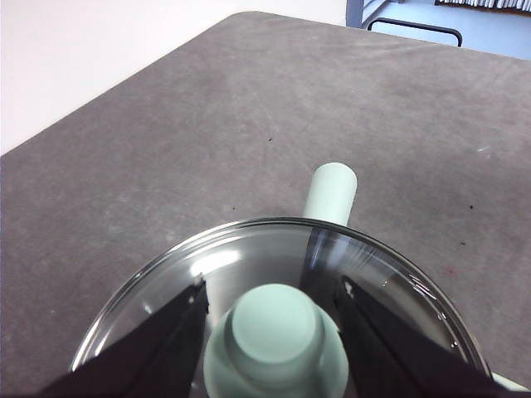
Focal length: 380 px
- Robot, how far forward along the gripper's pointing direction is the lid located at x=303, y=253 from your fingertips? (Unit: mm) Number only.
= 70
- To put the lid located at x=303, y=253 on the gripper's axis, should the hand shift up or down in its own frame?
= down
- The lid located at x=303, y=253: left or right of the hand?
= right
